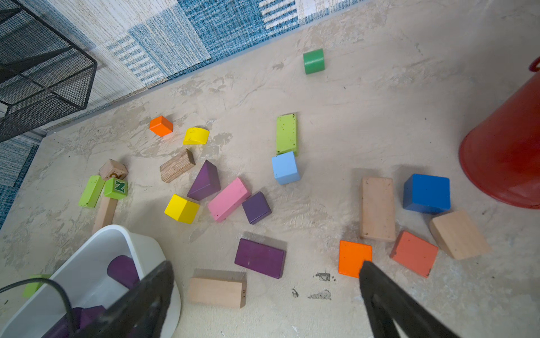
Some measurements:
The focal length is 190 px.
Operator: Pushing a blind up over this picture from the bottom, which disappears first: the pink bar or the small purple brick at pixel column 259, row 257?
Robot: The small purple brick
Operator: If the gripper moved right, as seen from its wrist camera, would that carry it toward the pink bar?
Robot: No
